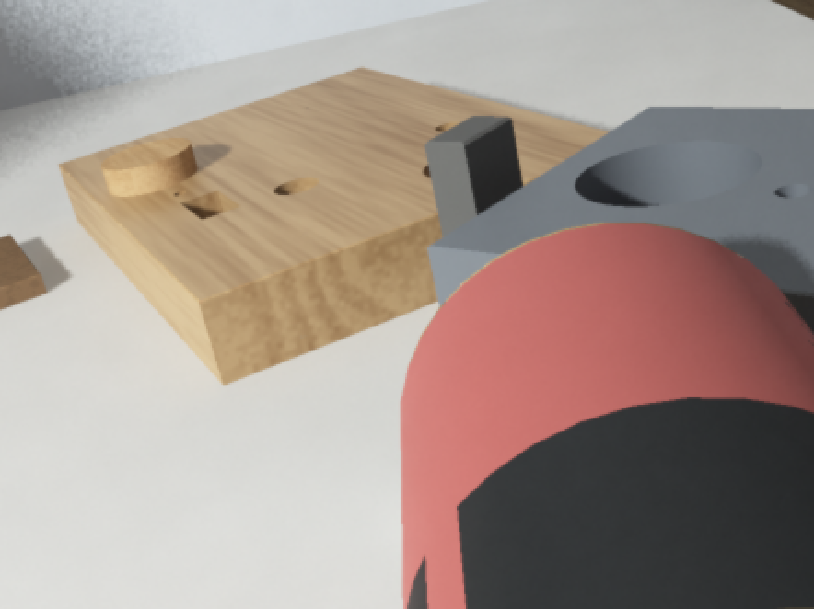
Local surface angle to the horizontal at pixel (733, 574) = 2°
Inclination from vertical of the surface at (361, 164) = 90°
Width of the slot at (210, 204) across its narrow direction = 0.6 inches
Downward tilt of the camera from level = 24°
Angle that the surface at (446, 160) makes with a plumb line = 0°
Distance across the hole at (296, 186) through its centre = 0.6 inches
